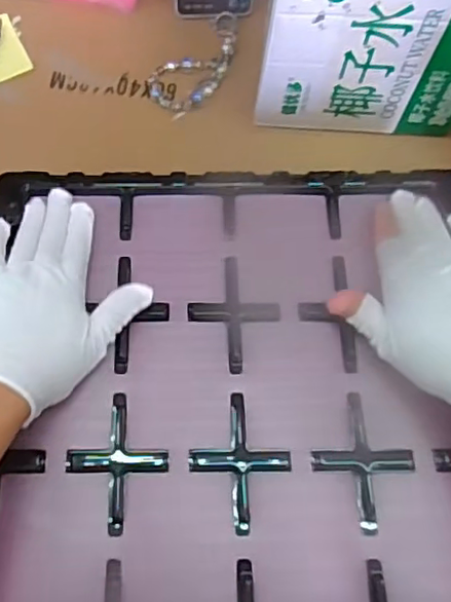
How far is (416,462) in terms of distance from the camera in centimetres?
44.4

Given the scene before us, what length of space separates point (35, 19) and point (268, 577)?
1.788 ft

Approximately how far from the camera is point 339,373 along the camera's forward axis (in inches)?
18.29

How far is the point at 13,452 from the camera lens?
16.58 inches

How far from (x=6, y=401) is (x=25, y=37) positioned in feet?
1.301

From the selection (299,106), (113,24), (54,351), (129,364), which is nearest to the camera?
(54,351)

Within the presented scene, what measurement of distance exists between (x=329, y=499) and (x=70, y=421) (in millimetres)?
181

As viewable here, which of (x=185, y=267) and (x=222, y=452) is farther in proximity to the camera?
(x=185, y=267)

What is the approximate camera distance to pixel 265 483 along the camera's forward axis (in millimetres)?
433

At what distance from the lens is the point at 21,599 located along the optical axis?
0.400 metres

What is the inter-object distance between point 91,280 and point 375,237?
8.65 inches

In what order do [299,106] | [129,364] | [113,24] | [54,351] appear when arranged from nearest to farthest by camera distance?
[54,351] → [129,364] → [299,106] → [113,24]

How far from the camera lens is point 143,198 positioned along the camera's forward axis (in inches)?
19.44

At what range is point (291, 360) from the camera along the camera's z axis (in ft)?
1.526

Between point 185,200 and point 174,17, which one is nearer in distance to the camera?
point 185,200

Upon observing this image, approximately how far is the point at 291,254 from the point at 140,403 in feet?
0.530

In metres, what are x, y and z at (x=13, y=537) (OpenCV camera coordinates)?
(-0.137, 0.153, 0.411)

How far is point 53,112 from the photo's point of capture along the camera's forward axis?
1.845 feet

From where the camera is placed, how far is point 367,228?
497mm

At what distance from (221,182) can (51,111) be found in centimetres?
18.7

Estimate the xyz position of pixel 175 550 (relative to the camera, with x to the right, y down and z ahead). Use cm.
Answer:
(-3.3, 15.9, 41.8)

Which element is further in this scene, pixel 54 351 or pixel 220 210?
pixel 220 210

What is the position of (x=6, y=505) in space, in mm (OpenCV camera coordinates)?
(-144, 134, 417)
